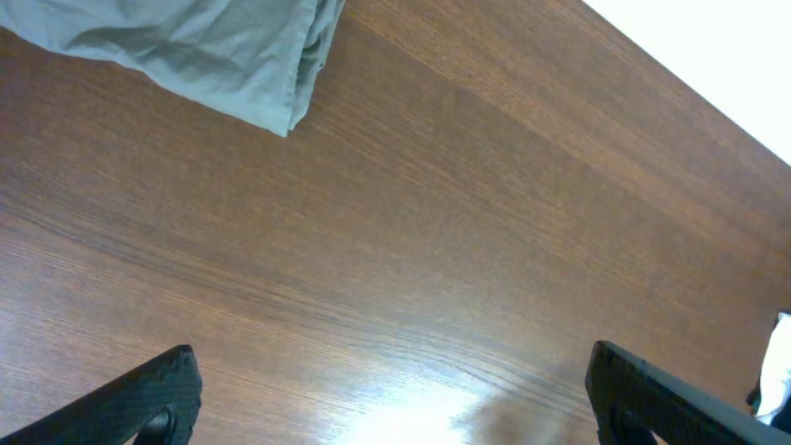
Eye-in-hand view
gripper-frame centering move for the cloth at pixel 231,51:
left by 0.125 m; up by 0.057 m
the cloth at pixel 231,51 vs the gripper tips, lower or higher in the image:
higher
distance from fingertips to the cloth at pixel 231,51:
0.291 m
